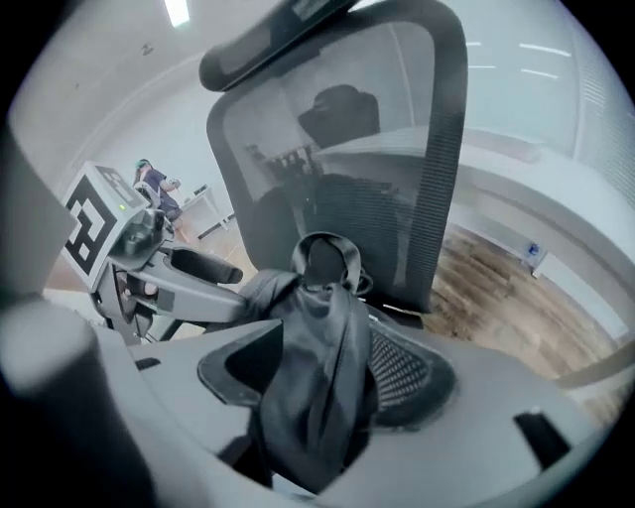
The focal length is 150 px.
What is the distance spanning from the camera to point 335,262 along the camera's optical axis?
0.904 feet

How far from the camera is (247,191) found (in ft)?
1.00

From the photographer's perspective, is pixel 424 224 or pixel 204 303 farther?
pixel 424 224

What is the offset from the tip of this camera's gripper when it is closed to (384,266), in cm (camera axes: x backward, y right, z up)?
(-13.2, 11.5, 2.7)

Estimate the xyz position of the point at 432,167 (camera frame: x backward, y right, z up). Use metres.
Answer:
(-0.145, 0.138, 0.104)

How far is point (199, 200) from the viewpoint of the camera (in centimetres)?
207.4

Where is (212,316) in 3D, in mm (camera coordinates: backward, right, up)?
(-101, -88, -53)

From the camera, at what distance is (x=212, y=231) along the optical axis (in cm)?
238.5

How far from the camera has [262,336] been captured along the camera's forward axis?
68 millimetres

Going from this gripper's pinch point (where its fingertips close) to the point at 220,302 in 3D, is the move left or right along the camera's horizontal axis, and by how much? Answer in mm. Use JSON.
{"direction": "left", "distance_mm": 78}

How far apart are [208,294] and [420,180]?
0.848 ft

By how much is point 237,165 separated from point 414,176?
1.106ft

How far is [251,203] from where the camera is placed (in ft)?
1.04

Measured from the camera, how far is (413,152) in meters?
0.15

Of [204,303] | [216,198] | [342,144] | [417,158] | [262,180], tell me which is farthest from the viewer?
[216,198]

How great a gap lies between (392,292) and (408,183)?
7.30 inches

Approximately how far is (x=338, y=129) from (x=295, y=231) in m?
0.20

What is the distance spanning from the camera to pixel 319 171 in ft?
0.73

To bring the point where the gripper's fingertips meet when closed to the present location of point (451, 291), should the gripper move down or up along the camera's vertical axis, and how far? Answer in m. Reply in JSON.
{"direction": "down", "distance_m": 0.165}

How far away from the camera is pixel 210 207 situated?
2151 mm

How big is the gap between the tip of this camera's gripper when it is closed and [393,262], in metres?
0.18

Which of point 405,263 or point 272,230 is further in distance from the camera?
point 272,230

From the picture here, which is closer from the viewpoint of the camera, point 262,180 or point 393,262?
point 393,262

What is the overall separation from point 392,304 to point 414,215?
0.593 feet

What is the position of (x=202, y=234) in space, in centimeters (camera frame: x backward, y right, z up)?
(-234.7, -217.5, 30.6)

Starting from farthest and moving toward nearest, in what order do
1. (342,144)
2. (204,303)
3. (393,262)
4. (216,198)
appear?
(216,198), (393,262), (342,144), (204,303)

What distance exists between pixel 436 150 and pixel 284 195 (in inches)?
9.93
